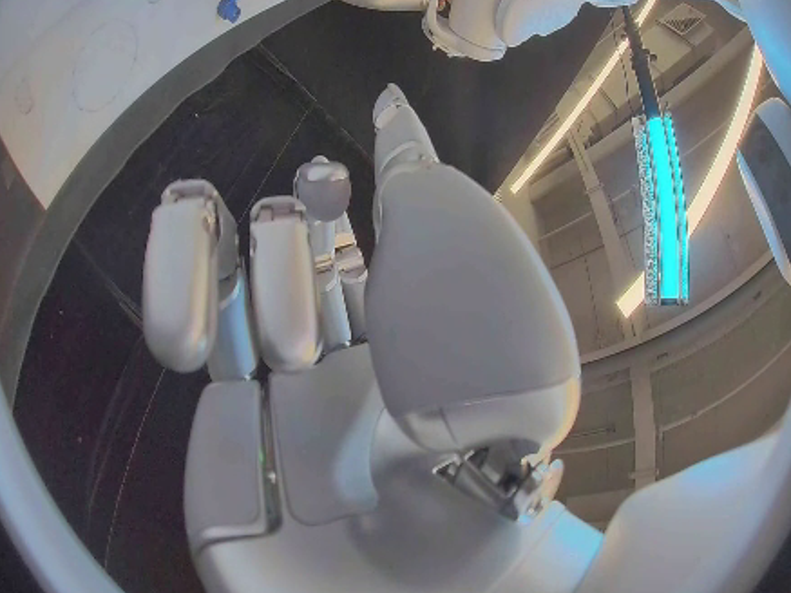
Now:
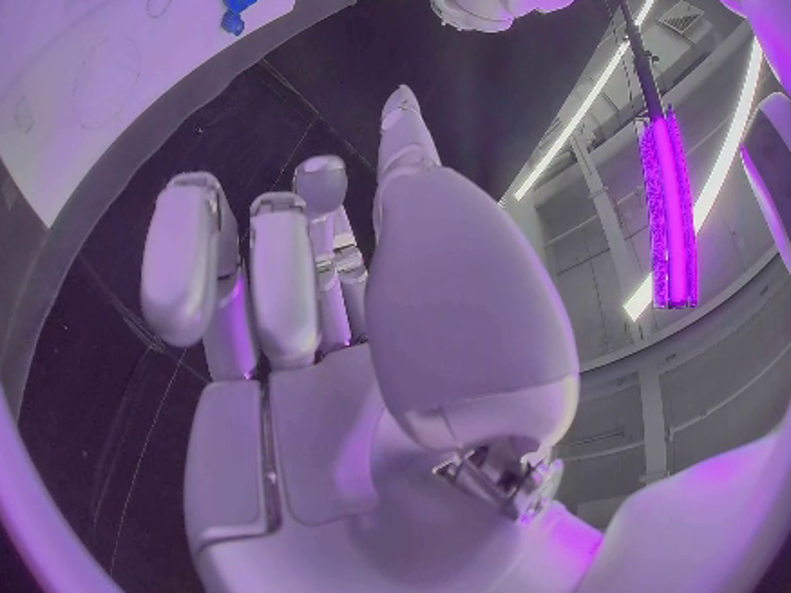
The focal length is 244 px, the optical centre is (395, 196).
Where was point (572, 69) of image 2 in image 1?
[571, 65]
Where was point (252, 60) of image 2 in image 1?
[248, 46]
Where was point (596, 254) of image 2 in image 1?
[590, 250]
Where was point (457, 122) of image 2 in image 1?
[453, 112]
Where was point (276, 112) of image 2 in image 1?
[272, 98]
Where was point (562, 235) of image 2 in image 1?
[557, 230]
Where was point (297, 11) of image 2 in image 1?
[293, 0]
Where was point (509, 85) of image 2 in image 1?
[506, 78]
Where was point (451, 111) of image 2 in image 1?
[448, 101]
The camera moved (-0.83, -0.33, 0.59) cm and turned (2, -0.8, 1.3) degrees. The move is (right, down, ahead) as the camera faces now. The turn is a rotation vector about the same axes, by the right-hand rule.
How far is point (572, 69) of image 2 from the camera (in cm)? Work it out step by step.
In image 1: (571, 65)
Lens distortion: too large to triangulate
Depth by eye ≈ 108.0 cm
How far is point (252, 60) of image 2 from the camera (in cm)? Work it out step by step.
In image 1: (248, 46)
Lens distortion: too large to triangulate
Depth by eye ≈ 33.4 cm
